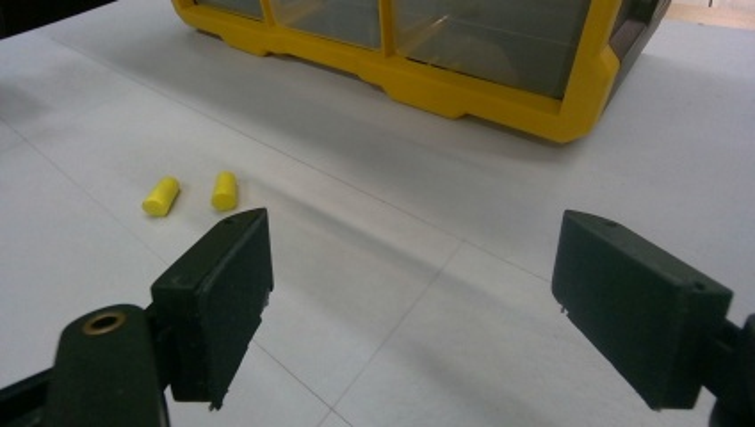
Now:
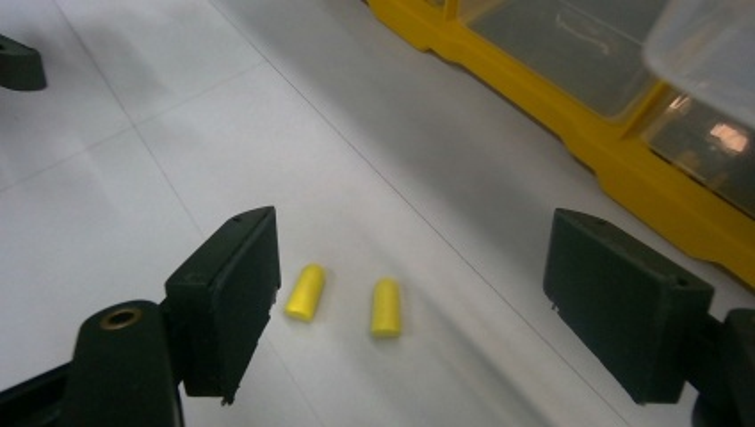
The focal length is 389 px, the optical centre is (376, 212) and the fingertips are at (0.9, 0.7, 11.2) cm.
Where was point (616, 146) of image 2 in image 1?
[385, 61]
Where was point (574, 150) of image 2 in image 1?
[367, 78]
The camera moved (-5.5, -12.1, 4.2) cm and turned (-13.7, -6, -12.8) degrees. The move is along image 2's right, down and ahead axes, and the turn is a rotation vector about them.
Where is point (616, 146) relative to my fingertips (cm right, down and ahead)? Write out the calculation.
Same point in image 1: (385, 61)
Lens distortion: small
Corrected for the turn = (385, 61) rotated by (13.7, 6, 12.8) degrees = (480, -50)
Parallax in y = -50 - 146 = -196 px
Pixels from centre = -50 - 212 = -262 px
Depth = (focal length * move down - pixels from centre * move ahead) / parallax = (389 * (-12.1) - (-262) * 4.2) / (-196) = (-4706.9 - (-1100.4)) / (-196) = -3606.5 / (-196) = 18.4 cm
Right of the camera ~ 11.5 cm
Down from the camera ~ -3.2 cm
From the fingertips = (right, down, depth) - fingertips = (11.5, -3.2, 18.4) - (0.9, 0.7, 11.2) = (10.6, -3.9, 7.2) cm
Is that point where the fingertips would close? no
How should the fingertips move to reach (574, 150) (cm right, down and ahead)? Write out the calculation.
Same point in image 1: (367, 78)
Lens distortion: small
Corrected for the turn = (367, 78) rotated by (13.7, 6, 12.8) degrees = (454, -32)
Parallax in y = -32 - 150 = -182 px
Pixels from centre = -32 - 212 = -244 px
Depth = (focal length * move down - pixels from centre * move ahead) / parallax = (389 * (-12.1) - (-244) * 4.2) / (-182) = (-4706.9 - (-1024.8)) / (-182) = -3682.1 / (-182) = 20.2 cm
Right of the camera = (x - centre x) * depth / focal length = (574 - 376) * 20.2 / 389 = 10.3 cm
Down from the camera = (y - centre y) * depth / focal length = (150 - 212) * 20.2 / 389 = -3.2 cm
From the fingertips = (right, down, depth) - fingertips = (10.3, -3.2, 20.2) - (0.9, 0.7, 11.2) = (9.4, -3.9, 9.0) cm
Is that point where the fingertips would close? no
